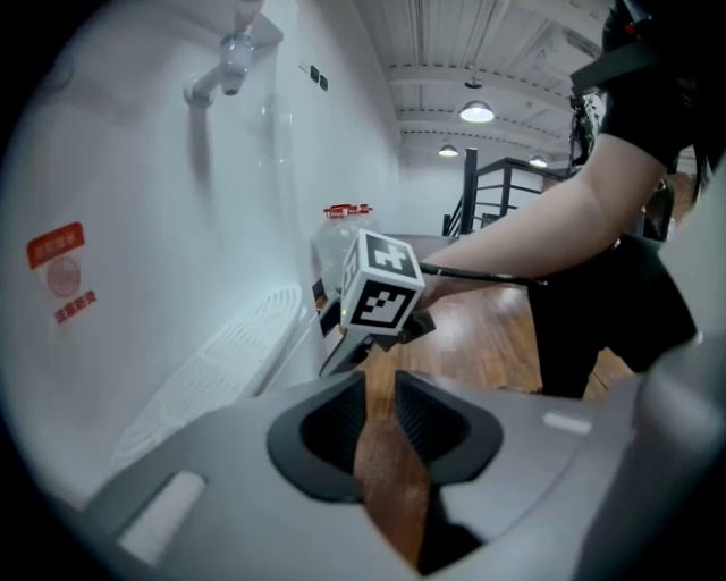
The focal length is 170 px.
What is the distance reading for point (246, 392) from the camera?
7.7 cm

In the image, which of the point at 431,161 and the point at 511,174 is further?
the point at 431,161

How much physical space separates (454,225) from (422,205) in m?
1.76

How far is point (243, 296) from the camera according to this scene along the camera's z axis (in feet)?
0.45

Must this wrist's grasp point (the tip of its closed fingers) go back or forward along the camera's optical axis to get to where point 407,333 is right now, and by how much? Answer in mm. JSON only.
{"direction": "forward", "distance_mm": 111}

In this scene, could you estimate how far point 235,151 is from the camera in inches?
3.96

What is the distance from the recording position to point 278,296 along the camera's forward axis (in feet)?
0.53

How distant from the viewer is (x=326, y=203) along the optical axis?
0.96 m

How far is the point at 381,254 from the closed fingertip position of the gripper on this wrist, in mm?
98

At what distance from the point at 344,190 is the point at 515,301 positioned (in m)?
1.37

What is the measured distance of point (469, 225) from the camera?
1.86 meters

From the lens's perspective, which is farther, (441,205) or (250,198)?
(441,205)

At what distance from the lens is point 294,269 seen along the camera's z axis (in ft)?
0.59

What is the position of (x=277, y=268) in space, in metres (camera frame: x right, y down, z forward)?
(-0.096, -0.020, 0.168)

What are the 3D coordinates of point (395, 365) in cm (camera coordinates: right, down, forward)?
(9.4, 27.2, 55.4)

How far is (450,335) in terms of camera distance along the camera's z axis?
658 millimetres

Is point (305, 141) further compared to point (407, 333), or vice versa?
point (305, 141)

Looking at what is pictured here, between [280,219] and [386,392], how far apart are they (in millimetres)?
521

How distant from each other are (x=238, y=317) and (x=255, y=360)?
0.190 ft

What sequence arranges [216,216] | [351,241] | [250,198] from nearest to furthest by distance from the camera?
[216,216] → [250,198] → [351,241]

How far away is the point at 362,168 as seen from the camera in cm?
146.9

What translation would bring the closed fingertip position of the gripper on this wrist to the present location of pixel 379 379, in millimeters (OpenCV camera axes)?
(29, 245, 402)

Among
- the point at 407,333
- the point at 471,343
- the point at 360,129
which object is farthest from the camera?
the point at 360,129

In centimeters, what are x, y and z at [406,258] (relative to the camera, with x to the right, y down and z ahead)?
(3.9, -3.0, 17.0)

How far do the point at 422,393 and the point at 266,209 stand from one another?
0.633 feet

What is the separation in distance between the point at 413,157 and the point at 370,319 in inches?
199.12

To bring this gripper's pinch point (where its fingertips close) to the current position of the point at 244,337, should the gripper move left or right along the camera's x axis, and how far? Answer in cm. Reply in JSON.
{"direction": "left", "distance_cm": 10.1}
